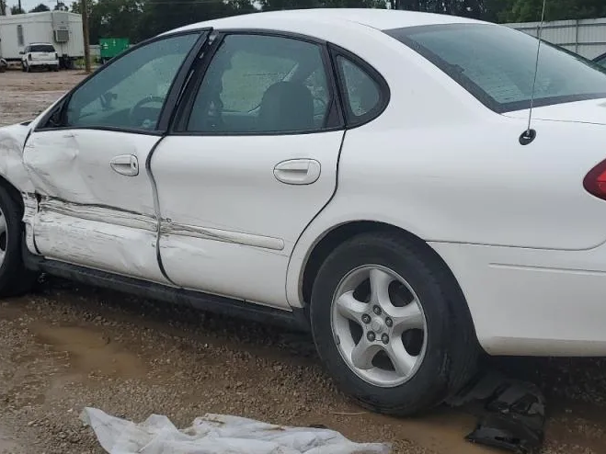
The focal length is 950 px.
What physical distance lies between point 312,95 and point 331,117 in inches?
6.5

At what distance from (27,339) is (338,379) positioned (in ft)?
6.33

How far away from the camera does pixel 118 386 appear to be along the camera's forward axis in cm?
422

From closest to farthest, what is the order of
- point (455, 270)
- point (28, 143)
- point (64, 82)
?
1. point (455, 270)
2. point (28, 143)
3. point (64, 82)

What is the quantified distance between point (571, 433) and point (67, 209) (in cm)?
274

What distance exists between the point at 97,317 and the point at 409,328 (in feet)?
7.52

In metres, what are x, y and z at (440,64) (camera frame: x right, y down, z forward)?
(0.53, -0.63, 3.66)

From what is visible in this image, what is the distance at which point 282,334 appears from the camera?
15.8 ft

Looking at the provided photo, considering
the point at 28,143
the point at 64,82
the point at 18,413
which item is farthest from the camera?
the point at 64,82

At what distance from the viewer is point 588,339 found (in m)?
3.13

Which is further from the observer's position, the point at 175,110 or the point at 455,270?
the point at 175,110

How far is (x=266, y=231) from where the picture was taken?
3.92m

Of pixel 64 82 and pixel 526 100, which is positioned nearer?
pixel 526 100

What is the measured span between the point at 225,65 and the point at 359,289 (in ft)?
4.29

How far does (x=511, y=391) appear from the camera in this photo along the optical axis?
3662 millimetres

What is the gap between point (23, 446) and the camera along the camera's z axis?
12.0ft

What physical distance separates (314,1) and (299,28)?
6797 cm

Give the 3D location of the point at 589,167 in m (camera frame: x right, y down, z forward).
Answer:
(0.94, -0.20, 3.05)

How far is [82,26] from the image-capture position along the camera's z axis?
52084 millimetres

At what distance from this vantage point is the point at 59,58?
5081 cm

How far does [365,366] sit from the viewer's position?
12.2 ft

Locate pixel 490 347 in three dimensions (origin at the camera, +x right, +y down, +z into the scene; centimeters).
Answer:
(67, 43, 334)
